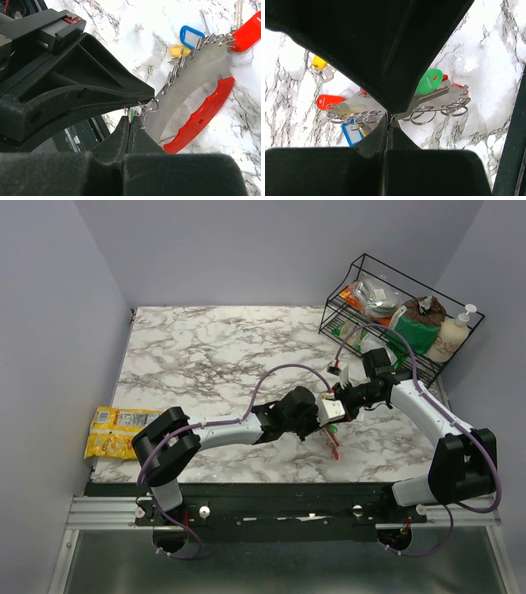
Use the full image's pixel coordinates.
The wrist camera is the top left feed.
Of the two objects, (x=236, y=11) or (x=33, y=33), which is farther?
(x=236, y=11)

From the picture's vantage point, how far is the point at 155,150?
82 millimetres

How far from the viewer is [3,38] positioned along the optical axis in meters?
0.08

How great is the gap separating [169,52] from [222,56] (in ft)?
0.25

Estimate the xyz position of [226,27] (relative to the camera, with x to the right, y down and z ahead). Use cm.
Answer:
(10.6, -7.7, 20.0)

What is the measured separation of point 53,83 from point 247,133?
0.665ft

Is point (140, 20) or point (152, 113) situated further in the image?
point (140, 20)

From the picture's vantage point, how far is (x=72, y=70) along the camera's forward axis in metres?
0.14

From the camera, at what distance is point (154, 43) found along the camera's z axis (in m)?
0.25

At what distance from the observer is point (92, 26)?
1.027ft

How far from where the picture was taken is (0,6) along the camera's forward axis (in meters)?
0.46

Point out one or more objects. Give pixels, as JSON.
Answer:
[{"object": "keyring", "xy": [203, 107]}]

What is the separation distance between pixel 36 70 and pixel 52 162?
3.01 inches

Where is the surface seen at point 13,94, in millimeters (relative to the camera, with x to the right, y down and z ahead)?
(-49, -1, 80)

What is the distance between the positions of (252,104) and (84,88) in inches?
7.06

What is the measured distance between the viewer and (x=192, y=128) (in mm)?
218

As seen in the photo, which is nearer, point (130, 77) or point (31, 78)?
point (31, 78)

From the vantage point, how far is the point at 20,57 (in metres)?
0.11
